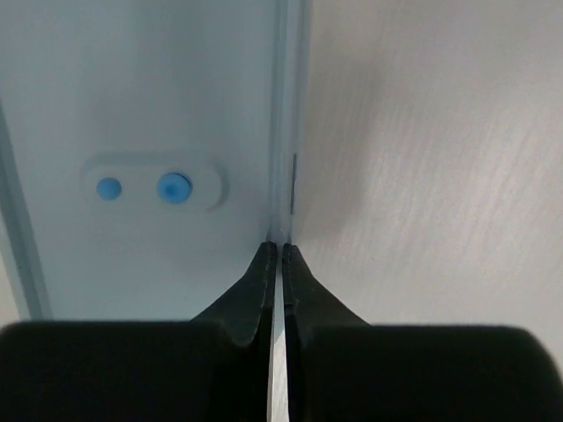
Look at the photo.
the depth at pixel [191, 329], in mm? 34
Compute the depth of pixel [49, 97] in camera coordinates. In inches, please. 5.2
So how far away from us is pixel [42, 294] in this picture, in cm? 16.8
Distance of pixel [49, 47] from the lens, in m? 0.126
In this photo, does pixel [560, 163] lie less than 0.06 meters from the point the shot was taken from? No.
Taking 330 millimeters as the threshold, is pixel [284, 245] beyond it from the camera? No.
